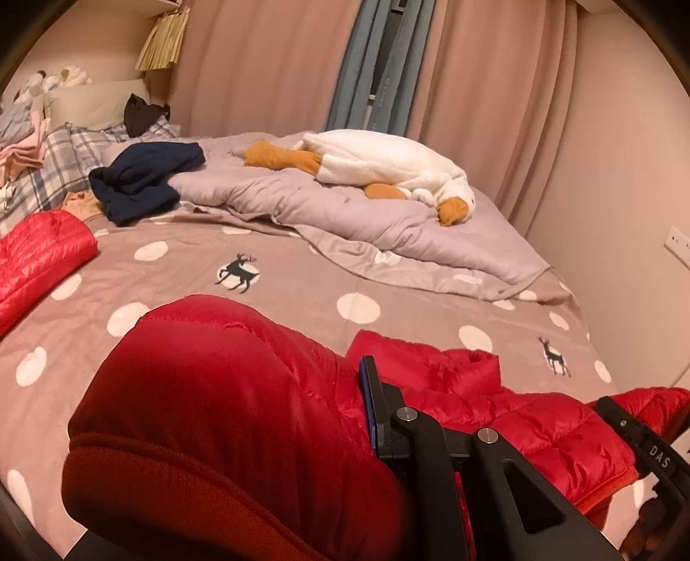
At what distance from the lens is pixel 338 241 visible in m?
0.532

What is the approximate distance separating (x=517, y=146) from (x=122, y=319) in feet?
5.613

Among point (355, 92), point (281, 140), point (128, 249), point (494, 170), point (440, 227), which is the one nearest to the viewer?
point (128, 249)

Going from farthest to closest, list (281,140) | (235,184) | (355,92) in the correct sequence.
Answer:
1. (355,92)
2. (281,140)
3. (235,184)

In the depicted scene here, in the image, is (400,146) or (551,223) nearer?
(400,146)

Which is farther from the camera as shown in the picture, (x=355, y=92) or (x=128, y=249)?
(x=355, y=92)

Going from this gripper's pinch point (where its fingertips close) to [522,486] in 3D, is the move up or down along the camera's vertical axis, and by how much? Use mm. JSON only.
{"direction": "down", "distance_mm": 18}

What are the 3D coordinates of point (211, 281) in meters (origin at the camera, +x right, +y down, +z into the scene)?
(-0.205, -0.025, 0.377)

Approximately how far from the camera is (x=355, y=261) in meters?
0.509

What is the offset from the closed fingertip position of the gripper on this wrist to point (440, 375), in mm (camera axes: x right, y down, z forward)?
(107, 52, 144)

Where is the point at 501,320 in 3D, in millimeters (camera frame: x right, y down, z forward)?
(310, 46, 462)

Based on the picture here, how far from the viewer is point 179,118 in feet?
3.541

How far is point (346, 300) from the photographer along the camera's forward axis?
0.417 m

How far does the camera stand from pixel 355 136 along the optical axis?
68.1 centimetres

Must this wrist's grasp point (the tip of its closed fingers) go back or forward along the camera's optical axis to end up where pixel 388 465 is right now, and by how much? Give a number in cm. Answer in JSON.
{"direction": "back", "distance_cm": 6.2}

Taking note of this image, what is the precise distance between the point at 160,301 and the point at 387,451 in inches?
14.55

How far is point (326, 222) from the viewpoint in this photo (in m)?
0.531

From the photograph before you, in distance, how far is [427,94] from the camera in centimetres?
97.0

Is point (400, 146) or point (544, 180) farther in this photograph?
point (544, 180)

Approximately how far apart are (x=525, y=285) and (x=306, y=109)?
124.8cm

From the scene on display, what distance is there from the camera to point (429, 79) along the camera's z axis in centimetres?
91.7

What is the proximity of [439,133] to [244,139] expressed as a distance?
3.095ft

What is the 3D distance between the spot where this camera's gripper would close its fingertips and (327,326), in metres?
0.233

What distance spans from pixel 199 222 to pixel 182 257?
0.478 feet

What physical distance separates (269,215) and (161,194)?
309mm

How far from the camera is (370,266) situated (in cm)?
50.7

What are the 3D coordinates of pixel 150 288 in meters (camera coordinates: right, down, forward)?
(-0.296, -0.013, 0.330)
